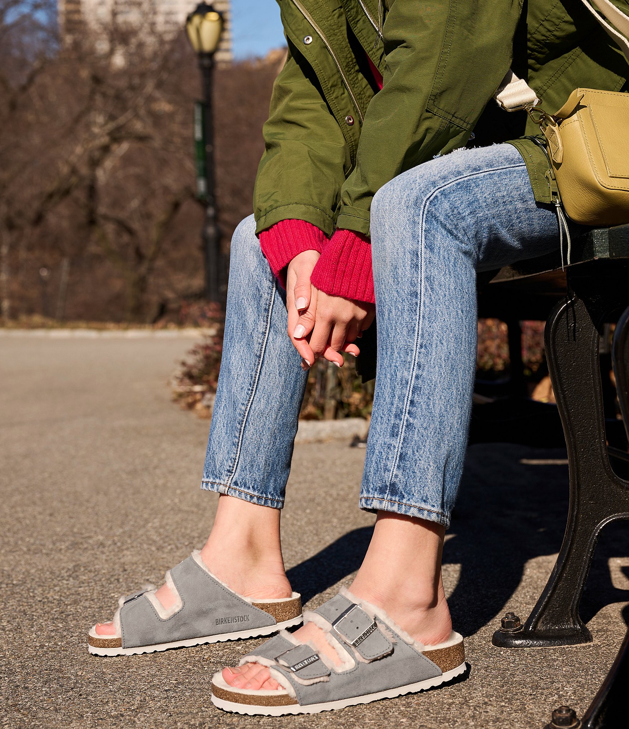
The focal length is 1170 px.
[request] depth of the grey suede sandal at 356,673
I need it in m. Return JSON.
[reply] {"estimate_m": 1.14}
[request] the depth at the light blue jeans at 412,337, in m? Return JSON.
[reply] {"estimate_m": 1.17}
[request] the camera and the red ribbed cuff at 345,267 less than 1 m apart? Return JSON.
[reply] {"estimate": false}
[request] How far does the camera sit from the sandal buckle at 362,634, in m? Return JSON.
[reply] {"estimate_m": 1.14}
[request] Give me the range from the camera to point 546,620. I need it in m. Return JSON.
[reply] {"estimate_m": 1.28}
[request] How far is point 575,339 from where the picture was taken, in m? Return JSON.
[reply] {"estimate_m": 1.24}
[request] Depth comparison between point 512,188 and point 285,442: which is farther? Return JSON.
[reply] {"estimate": "point 285,442"}
